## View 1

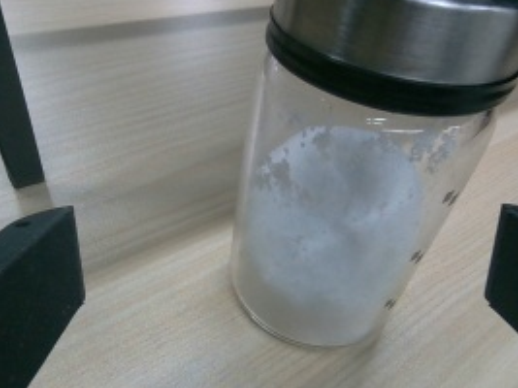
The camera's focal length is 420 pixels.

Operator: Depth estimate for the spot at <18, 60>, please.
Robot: 28.1 cm.
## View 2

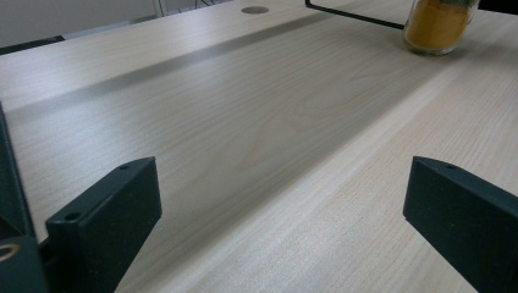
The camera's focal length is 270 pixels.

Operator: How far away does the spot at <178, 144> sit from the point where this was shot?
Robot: 21.4 cm.
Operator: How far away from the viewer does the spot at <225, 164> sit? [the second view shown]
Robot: 19.7 cm.
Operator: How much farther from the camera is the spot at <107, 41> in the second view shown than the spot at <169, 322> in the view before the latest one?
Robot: 23.8 cm.
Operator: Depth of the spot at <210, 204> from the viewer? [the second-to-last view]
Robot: 19.8 cm.
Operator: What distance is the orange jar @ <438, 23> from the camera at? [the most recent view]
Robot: 30.9 cm.
